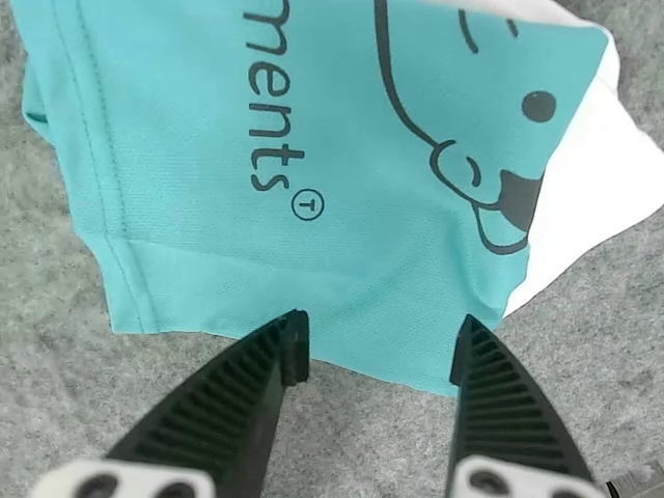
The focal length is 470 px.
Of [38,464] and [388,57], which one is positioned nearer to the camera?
[388,57]

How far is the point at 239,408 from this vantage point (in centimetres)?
9.5

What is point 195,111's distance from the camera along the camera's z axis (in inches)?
5.74

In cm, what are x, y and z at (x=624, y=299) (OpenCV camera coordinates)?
(14.2, 2.6, 22.6)

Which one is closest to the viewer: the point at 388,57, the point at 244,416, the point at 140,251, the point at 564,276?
the point at 244,416

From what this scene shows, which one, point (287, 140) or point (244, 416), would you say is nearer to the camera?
point (244, 416)

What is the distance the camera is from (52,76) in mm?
136

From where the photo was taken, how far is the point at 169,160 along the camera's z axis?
153 millimetres

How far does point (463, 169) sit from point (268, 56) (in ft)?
0.225

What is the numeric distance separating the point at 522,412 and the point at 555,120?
0.292 feet

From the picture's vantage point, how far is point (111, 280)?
180mm

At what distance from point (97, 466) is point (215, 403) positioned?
0.025m

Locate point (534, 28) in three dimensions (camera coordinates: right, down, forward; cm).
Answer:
(5.9, -6.2, 13.5)

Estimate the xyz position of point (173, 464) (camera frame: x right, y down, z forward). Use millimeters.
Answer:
(-26, 37, 80)

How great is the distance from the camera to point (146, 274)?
0.582 ft

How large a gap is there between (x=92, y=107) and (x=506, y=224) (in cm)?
13.4

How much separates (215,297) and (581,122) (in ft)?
0.467

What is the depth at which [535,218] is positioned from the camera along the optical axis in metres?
0.163

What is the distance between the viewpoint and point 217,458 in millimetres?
83

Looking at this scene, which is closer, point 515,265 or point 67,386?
point 515,265

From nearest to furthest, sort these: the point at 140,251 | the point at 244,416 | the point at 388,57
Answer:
the point at 244,416 → the point at 388,57 → the point at 140,251

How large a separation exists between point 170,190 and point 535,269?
134 mm

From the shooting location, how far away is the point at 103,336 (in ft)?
0.787
